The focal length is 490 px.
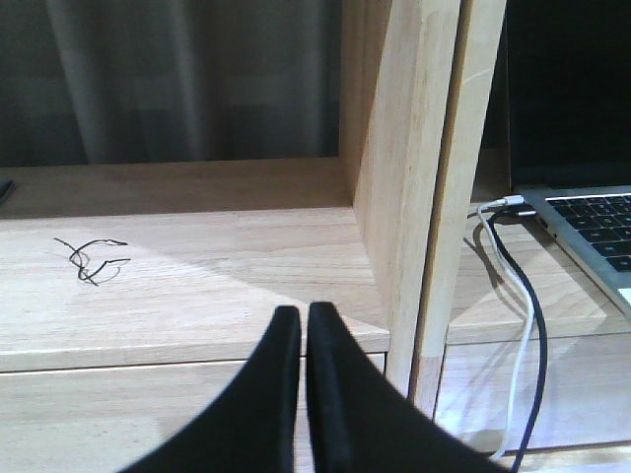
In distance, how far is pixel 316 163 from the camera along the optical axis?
1.922 ft

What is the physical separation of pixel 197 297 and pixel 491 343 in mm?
216

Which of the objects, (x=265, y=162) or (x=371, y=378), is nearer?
(x=371, y=378)

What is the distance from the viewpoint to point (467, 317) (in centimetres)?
34.6

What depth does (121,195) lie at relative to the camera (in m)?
0.512

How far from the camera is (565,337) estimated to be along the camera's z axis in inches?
13.91

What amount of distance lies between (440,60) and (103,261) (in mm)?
309

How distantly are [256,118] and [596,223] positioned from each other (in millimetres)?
409

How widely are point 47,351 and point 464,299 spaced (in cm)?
29.2

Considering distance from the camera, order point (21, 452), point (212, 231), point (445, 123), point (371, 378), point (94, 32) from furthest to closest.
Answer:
1. point (94, 32)
2. point (212, 231)
3. point (21, 452)
4. point (445, 123)
5. point (371, 378)

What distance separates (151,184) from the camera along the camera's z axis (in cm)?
53.3

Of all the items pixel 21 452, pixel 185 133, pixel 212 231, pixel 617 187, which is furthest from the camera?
pixel 185 133

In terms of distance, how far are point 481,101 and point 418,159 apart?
0.043m

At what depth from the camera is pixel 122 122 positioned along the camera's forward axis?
635mm

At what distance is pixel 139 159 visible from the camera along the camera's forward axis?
0.661 metres

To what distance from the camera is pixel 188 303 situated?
0.360m

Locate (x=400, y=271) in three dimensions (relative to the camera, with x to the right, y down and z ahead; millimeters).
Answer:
(60, 33, 302)

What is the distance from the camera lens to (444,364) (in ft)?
1.168

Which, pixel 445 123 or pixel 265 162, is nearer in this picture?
pixel 445 123

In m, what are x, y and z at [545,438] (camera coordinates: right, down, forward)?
(0.203, 0.185, 0.412)

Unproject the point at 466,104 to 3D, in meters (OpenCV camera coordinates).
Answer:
(0.085, -0.059, 0.255)

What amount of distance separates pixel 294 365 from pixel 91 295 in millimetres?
325

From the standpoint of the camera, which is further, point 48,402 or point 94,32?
point 94,32
